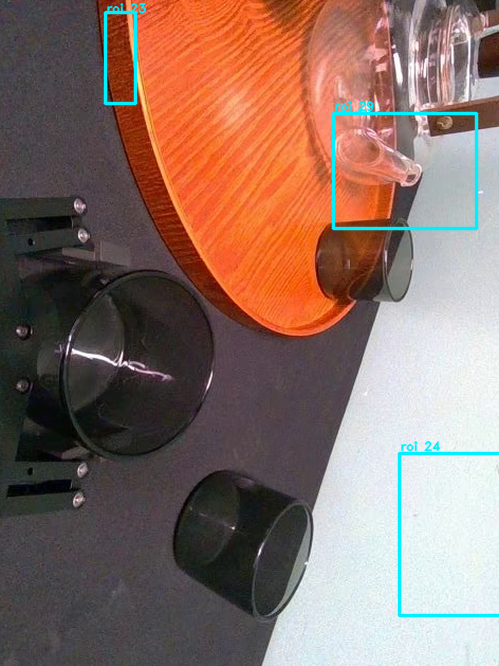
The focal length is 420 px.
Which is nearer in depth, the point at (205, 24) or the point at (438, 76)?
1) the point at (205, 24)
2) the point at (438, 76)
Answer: 1
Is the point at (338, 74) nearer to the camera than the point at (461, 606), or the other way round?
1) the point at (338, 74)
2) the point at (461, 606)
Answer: 1
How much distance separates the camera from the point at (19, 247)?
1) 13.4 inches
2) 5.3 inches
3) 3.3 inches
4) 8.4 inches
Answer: 2
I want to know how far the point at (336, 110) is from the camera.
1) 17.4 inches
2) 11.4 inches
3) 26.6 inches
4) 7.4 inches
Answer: 2
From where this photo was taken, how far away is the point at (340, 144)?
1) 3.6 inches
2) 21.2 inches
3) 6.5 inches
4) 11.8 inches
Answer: 4
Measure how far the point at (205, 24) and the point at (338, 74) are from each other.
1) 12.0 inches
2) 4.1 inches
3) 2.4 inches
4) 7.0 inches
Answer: 2
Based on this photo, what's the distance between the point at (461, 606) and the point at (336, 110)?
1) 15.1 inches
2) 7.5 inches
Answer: 1
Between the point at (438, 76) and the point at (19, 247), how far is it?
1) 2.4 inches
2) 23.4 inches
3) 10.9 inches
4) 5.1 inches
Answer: 3
